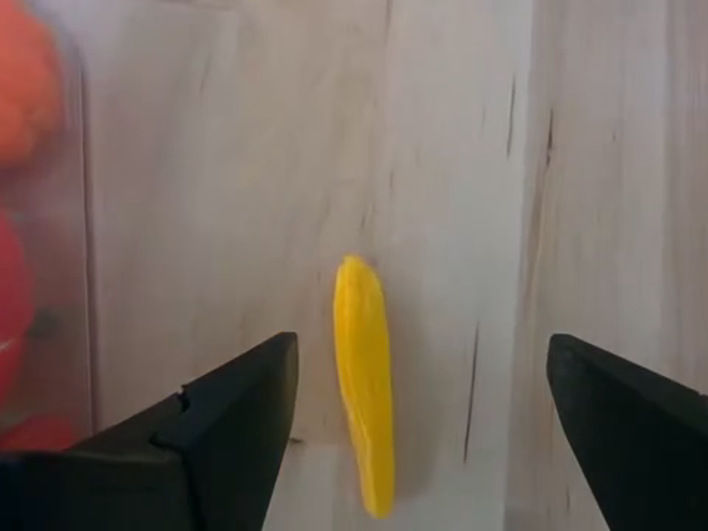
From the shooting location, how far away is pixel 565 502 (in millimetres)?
124

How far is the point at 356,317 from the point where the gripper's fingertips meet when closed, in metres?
0.021

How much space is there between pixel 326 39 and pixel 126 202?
74mm

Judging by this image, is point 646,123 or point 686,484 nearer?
point 686,484

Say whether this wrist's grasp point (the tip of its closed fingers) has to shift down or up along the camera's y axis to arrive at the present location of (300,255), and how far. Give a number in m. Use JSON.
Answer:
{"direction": "up", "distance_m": 0.023}

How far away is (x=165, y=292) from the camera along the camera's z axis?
0.130m

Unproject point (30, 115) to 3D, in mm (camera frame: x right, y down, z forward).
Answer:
(-78, -36, 119)

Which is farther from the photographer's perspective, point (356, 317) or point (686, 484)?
point (356, 317)

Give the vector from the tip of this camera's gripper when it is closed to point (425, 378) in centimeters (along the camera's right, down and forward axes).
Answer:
(0.3, 1.0, 2.0)

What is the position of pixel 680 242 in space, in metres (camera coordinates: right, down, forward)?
(0.096, -0.007, 0.134)

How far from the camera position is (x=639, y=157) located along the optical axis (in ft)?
0.452

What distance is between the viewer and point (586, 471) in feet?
0.288

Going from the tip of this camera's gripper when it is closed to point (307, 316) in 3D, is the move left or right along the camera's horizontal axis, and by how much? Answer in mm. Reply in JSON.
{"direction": "left", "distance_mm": 29}

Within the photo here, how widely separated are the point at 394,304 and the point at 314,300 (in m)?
0.022

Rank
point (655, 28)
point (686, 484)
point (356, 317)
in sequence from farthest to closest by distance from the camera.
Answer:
1. point (655, 28)
2. point (356, 317)
3. point (686, 484)

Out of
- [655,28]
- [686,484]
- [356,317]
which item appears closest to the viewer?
[686,484]

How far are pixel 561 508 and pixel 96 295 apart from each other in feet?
0.448

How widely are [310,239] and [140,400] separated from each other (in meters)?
0.061

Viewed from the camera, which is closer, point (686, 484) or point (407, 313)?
point (686, 484)

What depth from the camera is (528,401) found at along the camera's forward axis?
128 mm

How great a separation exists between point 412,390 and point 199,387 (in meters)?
0.066

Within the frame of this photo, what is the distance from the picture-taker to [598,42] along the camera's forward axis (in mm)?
143

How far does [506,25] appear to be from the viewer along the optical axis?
0.143m

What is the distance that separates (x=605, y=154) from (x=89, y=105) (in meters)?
0.149

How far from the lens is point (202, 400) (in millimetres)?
72

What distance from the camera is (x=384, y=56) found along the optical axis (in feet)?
0.461

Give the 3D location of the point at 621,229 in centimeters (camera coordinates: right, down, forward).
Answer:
(7.8, -1.1, 13.5)
